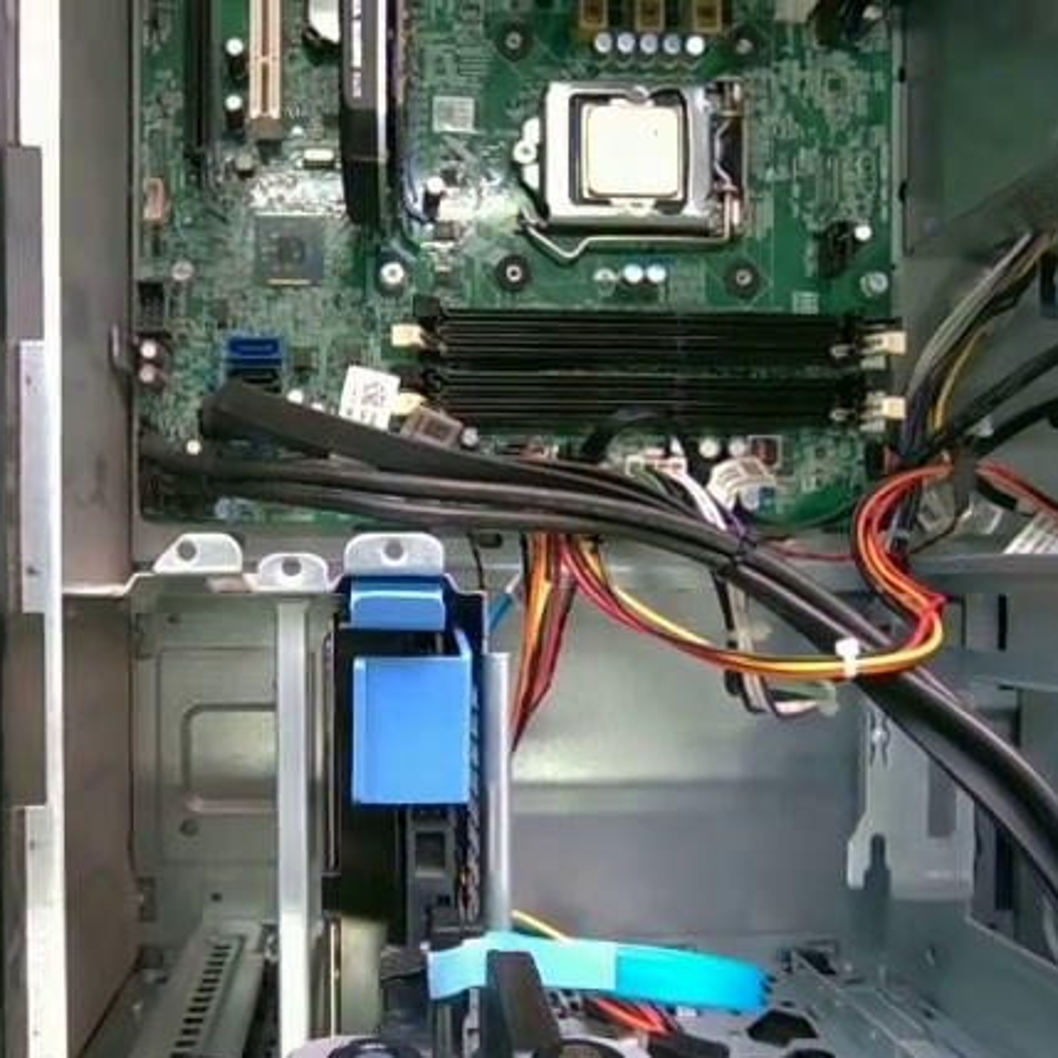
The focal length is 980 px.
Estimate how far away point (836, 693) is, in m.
0.300
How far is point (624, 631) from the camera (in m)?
0.334
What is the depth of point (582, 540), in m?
0.258
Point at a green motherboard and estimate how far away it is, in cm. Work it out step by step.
Position in the image: (248, 245)
Edges: (134, 218), (891, 218)
Size in pixels = 891 − 134 = 757 px
Physical size ≈ 24.6 cm
Distance = focal length × physical size ÷ size in pixels = 980 × 24.6 ÷ 757 = 31.8 cm
